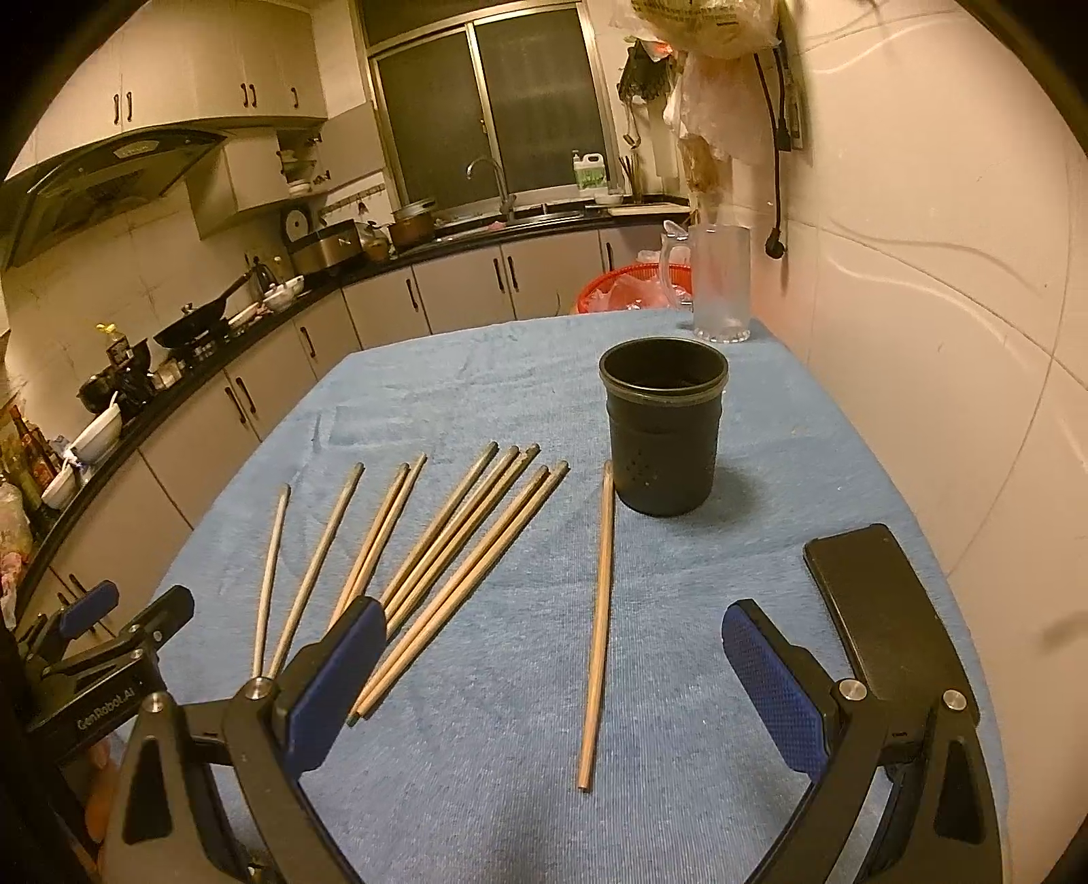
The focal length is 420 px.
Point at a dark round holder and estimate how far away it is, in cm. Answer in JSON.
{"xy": [674, 391], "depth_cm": 22.0}
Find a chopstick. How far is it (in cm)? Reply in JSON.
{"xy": [527, 504], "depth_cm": 31.0}
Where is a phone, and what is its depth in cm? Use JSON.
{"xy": [848, 559], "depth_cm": 21.2}
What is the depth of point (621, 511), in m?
0.294
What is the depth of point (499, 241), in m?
1.365
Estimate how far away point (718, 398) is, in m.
0.234
